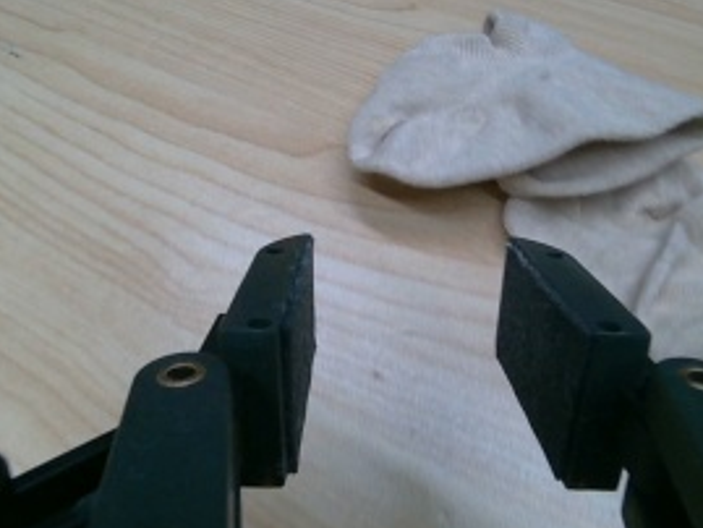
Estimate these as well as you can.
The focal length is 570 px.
depth to pixel [372, 396] ... 15 cm
proximity winner pixel [163, 150] vs pixel [578, 312] ... pixel [578, 312]
depth gap pixel [341, 30] vs pixel [442, 77] ... 6 cm
pixel [145, 105] depth from viewpoint ... 21 cm
pixel [505, 100] camera range ... 18 cm
pixel [578, 312] / pixel [372, 396] distance ... 8 cm
